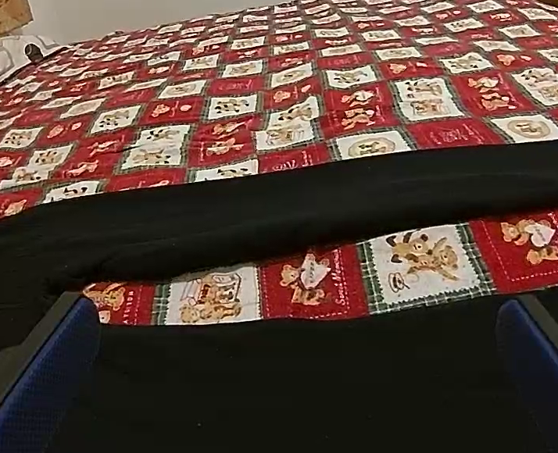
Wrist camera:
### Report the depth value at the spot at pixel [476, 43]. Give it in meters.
0.801

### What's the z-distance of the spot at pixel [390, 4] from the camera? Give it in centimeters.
126.5

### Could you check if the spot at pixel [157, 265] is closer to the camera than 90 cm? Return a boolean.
True

